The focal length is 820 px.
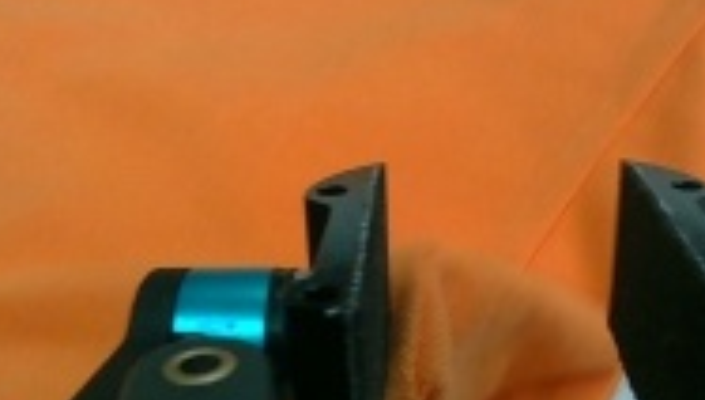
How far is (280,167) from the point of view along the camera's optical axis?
185 mm

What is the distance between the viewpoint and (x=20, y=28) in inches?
8.92

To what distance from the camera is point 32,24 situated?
22.7cm

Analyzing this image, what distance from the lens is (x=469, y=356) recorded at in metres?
0.13

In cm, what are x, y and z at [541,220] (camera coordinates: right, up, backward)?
(3.9, -0.4, -16.6)

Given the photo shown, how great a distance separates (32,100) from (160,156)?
0.04 m

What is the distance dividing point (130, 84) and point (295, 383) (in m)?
0.14

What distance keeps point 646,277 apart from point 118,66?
0.15 metres

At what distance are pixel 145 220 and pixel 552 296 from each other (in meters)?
0.09

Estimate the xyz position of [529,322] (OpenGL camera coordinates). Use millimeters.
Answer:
(31, -21, -139)

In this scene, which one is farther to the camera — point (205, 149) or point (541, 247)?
point (205, 149)

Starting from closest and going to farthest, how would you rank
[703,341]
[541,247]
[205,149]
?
[703,341], [541,247], [205,149]

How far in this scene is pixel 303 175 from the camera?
183 millimetres

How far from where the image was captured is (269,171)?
0.608ft

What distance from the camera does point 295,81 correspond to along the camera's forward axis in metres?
0.20

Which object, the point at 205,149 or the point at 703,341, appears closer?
the point at 703,341

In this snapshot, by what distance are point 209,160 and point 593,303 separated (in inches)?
3.55

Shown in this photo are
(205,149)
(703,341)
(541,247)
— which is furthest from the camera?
(205,149)

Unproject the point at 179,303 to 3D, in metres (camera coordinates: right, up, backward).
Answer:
(-0.017, -0.011, -0.085)

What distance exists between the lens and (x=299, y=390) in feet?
0.27

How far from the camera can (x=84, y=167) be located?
19.3 cm
